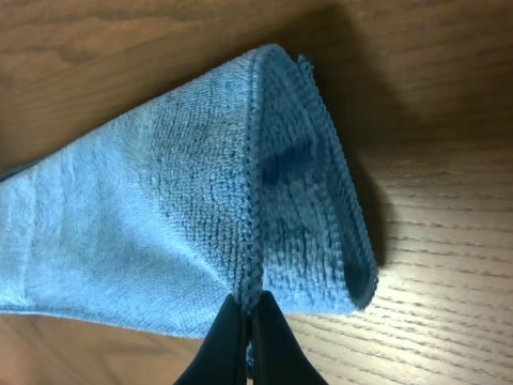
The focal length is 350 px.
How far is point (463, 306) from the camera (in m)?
0.12
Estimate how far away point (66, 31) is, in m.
0.19
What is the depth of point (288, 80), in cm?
11.1
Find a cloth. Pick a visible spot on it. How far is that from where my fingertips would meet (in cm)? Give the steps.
Where the fingertips would meet: pixel (243, 318), depth ≈ 9.5 cm
Cloth: pixel (191, 208), depth ≈ 10.7 cm
Ahead = object depth - fingertip depth = 10.7 - 9.5 = 1.2 cm
Right of the fingertips ≈ -1.6 cm
Down from the fingertips ≈ -3.0 cm
Distance = √(ahead² + right² + down²) = √(1.2² + (-1.6)² + (-3.0)²) = 3.6 cm
